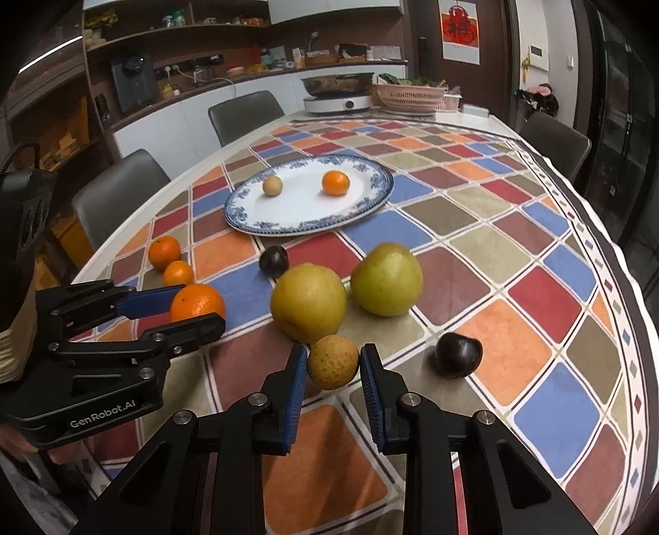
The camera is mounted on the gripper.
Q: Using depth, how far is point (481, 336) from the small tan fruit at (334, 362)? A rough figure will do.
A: Approximately 113 mm
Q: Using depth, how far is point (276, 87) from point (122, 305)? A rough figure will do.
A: Approximately 1876 mm
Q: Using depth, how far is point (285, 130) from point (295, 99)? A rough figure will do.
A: Approximately 1390 mm
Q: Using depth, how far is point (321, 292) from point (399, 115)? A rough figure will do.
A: Approximately 776 mm
